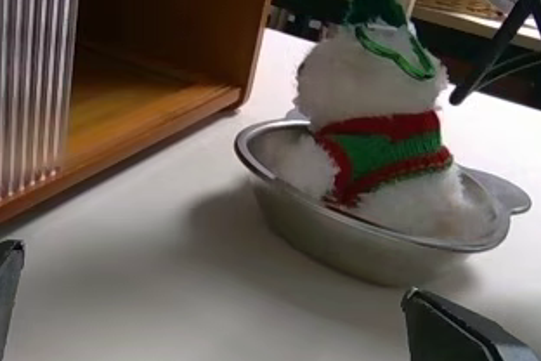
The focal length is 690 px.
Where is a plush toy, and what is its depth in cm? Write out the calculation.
Position in the image: (375, 158)
Endpoints: (369, 221), (428, 54)
Span in the image = √((428 - 369)² + (221 - 54)²) = 177 px
Actual span ≈ 8.3 cm
Distance = focal length · actual span / span in the image = 690 · 8.3 / 177 = 32.4 cm
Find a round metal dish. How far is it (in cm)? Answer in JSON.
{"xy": [378, 254], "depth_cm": 33.0}
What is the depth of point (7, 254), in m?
0.10
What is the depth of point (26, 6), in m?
0.28
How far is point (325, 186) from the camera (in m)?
0.34
